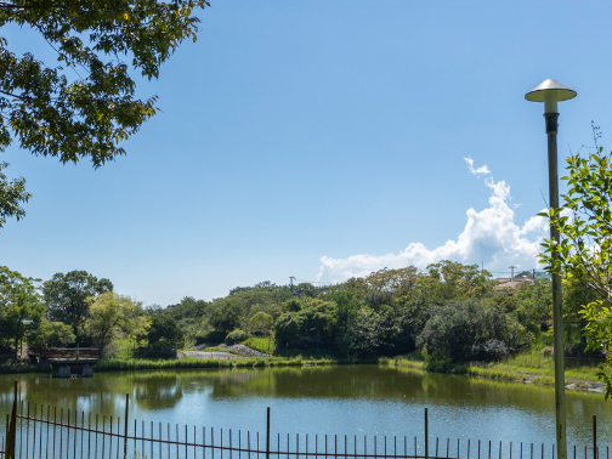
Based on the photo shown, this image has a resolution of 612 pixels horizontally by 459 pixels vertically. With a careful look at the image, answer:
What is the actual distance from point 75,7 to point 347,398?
28.2 metres

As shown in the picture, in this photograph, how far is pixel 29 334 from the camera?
49.2 meters

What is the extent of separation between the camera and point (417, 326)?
57.2 meters

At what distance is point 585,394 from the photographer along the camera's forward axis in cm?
3211

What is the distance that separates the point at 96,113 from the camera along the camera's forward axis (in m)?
6.01

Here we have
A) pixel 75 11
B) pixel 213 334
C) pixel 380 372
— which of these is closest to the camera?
pixel 75 11

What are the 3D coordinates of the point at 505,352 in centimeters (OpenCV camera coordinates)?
(1319, 816, 4551)

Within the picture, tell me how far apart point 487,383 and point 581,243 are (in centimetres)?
3663

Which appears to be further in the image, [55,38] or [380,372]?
[380,372]

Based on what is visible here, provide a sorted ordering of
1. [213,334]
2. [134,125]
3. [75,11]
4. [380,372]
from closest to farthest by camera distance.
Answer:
[75,11] < [134,125] < [380,372] < [213,334]

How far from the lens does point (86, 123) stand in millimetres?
6091

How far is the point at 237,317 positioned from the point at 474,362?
32672mm

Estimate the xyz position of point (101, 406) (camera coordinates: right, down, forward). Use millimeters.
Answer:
(-8557, 7398, 28705)

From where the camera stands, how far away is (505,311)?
5142 cm

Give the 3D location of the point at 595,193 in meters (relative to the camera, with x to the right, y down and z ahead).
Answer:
(1.62, -0.20, 3.86)

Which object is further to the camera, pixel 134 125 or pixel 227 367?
pixel 227 367

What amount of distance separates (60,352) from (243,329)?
25219mm

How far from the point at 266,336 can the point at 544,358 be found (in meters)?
34.0

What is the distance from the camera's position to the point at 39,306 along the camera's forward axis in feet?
163

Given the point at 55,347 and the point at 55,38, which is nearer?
the point at 55,38

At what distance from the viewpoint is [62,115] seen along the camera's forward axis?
6.08 m

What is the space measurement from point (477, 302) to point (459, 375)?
7589 mm

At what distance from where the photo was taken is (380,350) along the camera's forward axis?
5877 centimetres
